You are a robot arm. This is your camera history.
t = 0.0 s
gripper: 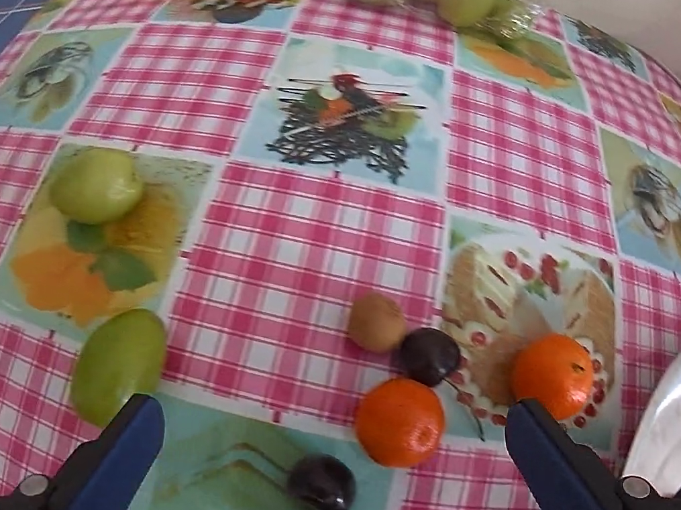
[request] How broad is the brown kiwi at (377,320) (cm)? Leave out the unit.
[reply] 2.5
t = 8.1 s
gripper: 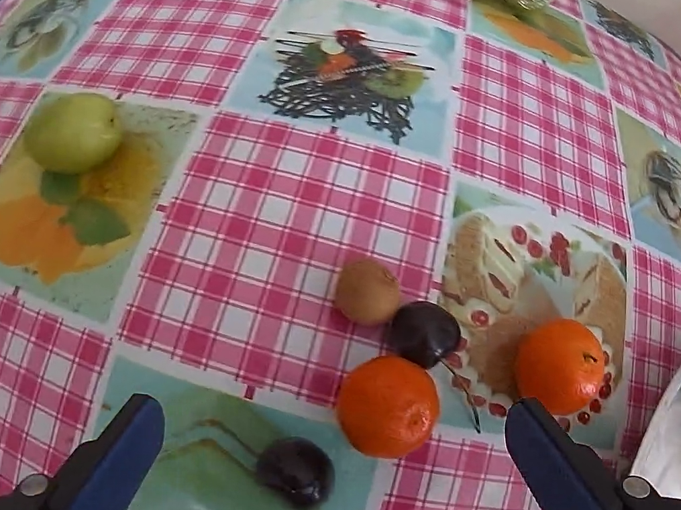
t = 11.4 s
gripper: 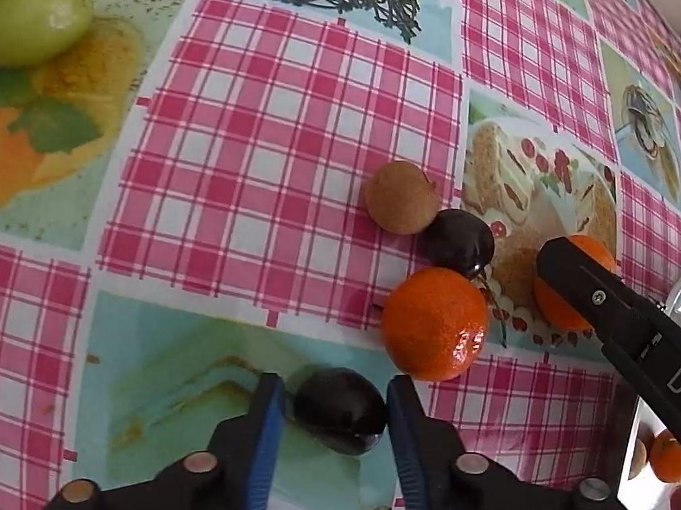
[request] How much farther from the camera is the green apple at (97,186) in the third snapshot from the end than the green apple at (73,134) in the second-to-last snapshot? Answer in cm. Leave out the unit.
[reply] 2.4
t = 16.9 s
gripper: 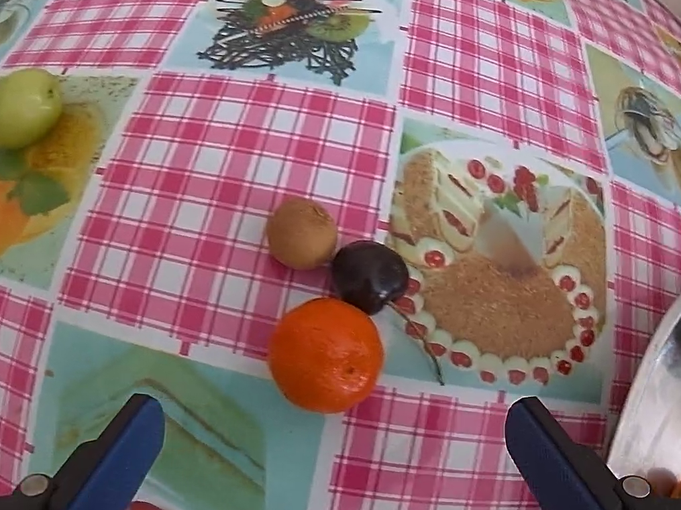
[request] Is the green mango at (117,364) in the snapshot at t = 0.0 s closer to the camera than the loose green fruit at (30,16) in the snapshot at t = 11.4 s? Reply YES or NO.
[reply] NO
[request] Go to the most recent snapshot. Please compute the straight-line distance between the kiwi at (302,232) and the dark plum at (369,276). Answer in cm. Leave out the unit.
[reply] 2.6
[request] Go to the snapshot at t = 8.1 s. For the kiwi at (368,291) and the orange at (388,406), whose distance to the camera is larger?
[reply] kiwi
